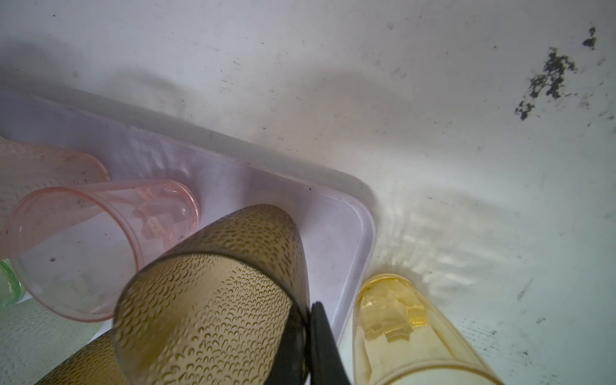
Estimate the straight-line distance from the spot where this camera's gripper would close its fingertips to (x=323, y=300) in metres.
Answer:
0.11

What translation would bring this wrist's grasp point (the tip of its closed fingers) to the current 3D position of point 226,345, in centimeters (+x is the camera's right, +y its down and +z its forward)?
(-4.3, 3.0, 2.4)

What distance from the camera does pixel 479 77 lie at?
158 mm

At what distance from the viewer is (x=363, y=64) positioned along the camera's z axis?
160mm

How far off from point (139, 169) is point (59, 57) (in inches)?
3.89

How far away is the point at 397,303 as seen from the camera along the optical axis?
15.1 centimetres

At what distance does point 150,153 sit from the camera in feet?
0.59

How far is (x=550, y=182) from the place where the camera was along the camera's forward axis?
0.17 m

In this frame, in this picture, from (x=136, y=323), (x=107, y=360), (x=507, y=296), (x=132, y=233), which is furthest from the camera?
(x=507, y=296)

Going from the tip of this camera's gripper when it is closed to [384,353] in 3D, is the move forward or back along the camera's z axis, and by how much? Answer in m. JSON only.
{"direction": "forward", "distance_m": 0.027}

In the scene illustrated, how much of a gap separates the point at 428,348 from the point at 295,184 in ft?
0.41

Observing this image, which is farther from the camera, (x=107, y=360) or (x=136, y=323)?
(x=107, y=360)

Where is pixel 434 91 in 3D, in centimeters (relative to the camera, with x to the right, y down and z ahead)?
(9.5, -6.8, 16.1)

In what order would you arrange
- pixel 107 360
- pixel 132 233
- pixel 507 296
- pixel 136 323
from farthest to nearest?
1. pixel 507 296
2. pixel 107 360
3. pixel 132 233
4. pixel 136 323

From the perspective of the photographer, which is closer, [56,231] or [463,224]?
[56,231]

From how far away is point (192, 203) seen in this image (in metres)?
0.18

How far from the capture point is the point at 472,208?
0.18 m

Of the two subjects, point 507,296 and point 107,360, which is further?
point 507,296

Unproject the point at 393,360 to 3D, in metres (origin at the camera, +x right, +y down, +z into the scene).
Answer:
(0.046, 0.085, 0.114)

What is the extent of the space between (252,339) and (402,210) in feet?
0.46

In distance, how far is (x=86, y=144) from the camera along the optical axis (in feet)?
0.59

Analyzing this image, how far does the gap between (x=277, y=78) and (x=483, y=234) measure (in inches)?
8.05

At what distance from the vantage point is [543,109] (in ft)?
0.52

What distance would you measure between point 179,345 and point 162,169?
0.426 ft

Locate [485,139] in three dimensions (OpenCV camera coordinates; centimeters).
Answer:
(13.6, -3.5, 16.5)

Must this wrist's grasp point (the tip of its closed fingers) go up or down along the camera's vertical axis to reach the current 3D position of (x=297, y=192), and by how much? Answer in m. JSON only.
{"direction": "up", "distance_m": 0.047}

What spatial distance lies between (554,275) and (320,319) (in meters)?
0.23
